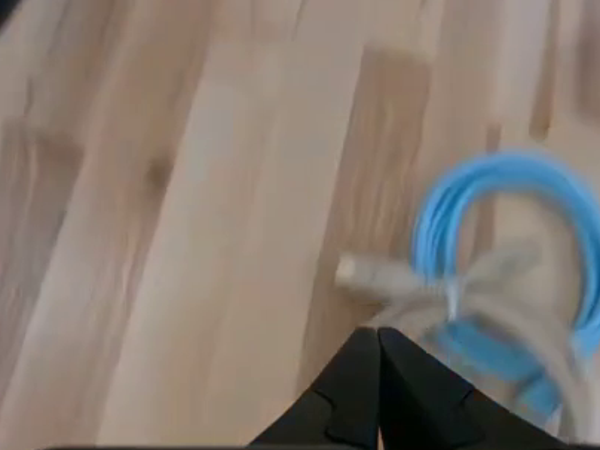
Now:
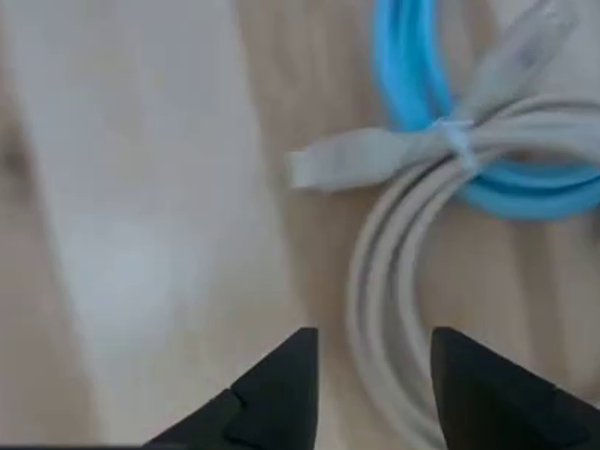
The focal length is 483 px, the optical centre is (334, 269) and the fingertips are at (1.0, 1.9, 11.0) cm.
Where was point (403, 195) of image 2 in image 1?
[401, 314]
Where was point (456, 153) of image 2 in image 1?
[446, 302]
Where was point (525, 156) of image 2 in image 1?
[484, 325]
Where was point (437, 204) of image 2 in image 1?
[421, 329]
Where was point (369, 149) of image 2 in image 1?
[394, 273]
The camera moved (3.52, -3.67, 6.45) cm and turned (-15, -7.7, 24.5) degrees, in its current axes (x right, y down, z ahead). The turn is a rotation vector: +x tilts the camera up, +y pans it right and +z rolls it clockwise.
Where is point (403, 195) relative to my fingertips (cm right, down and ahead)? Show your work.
Match in image 1: (401, 314)
Lens distortion: small
Without the rotation = (401, 314) rotated by (15, 7.7, -24.5) degrees = (455, 142)
Parallax in y = 142 - 195 = -53 px
Pixels from centre = 142 - 269 = -127 px
Depth = (focal length * move down - pixels from centre * move ahead) / parallax = (483 * (-3.67) - (-127) * 6.45) / (-53) = (-1772.61 - (-819.15)) / (-53) = -953.46 / (-53) = 18.0 cm
Right of the camera = (x - centre x) * depth / focal length = (403 - 334) * 18.0 / 483 = 2.6 cm
Down from the camera = (y - centre y) * depth / focal length = (195 - 269) * 18.0 / 483 = -2.8 cm
From the fingertips = (right, down, depth) - fingertips = (2.6, -2.8, 18.0) - (1.0, 1.9, 11.0) = (1.6, -4.7, 7.0) cm
Between the fingers? no
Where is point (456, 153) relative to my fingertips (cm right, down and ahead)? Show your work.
Match in image 1: (446, 302)
Lens distortion: small
Without the rotation = (446, 302) rotated by (15, 7.7, -24.5) degrees = (496, 109)
Parallax in y = 109 - 153 = -44 px
Pixels from centre = 109 - 269 = -160 px
Depth = (focal length * move down - pixels from centre * move ahead) / parallax = (483 * (-3.67) - (-160) * 6.45) / (-44) = (-1772.61 - (-1032)) / (-44) = -740.61 / (-44) = 16.8 cm
Right of the camera = (x - centre x) * depth / focal length = (456 - 334) * 16.8 / 483 = 4.2 cm
Down from the camera = (y - centre y) * depth / focal length = (153 - 269) * 16.8 / 483 = -4.0 cm
From the fingertips = (right, down, depth) - fingertips = (4.2, -4.0, 16.8) - (1.0, 1.9, 11.0) = (3.2, -5.9, 5.8) cm
Between the fingers? no
